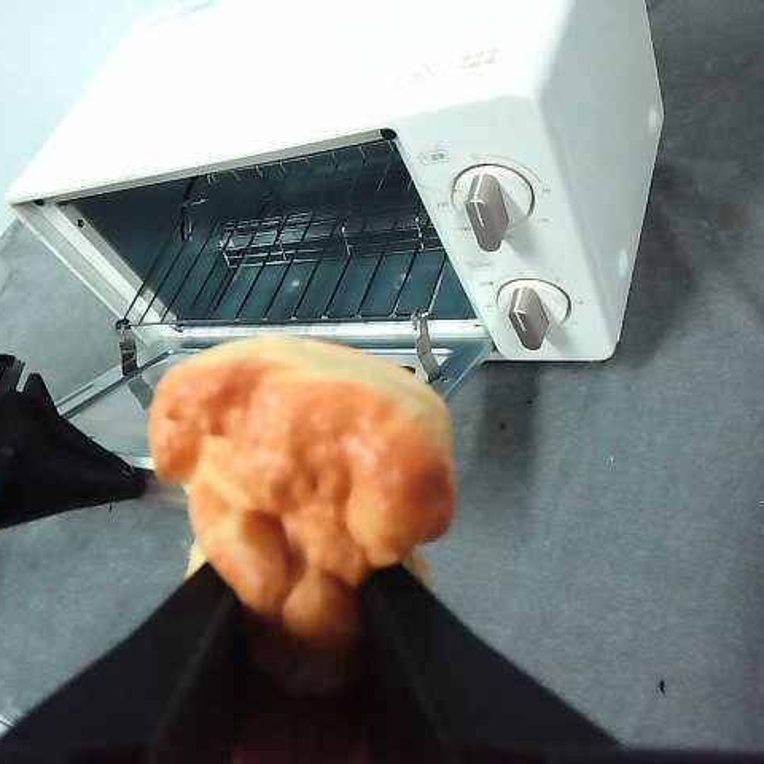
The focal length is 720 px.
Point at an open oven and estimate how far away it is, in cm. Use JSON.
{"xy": [540, 112], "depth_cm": 28.5}
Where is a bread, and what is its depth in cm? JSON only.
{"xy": [309, 462], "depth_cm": 9.4}
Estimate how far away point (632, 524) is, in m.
0.363
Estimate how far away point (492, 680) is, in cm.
7.5
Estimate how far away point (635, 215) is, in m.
0.417
